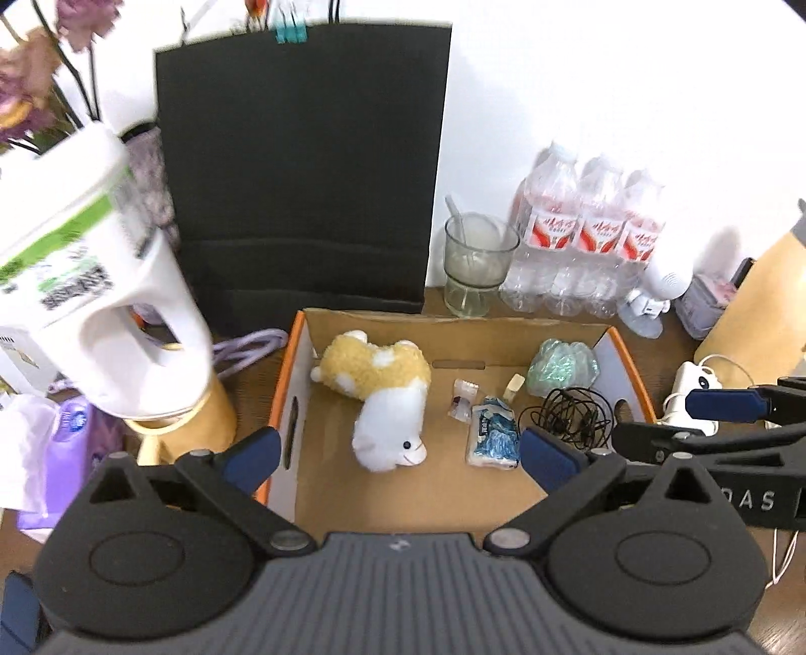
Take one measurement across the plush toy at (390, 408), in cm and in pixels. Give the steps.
True span ≈ 13.7 cm
Edge pixels: (347, 332), (421, 462)
Span in the image = √((421 - 347)² + (462 - 332)²) = 150 px
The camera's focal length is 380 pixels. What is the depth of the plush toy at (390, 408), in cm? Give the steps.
Distance from the camera = focal length × true span / span in the image = 380 × 13.7 / 150 = 34.7 cm
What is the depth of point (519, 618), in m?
0.040
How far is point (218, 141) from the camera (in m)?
0.262
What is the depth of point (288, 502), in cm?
27.1
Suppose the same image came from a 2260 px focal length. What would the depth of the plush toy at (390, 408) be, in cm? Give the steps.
Distance from the camera = focal length × true span / span in the image = 2260 × 13.7 / 150 = 206.4 cm
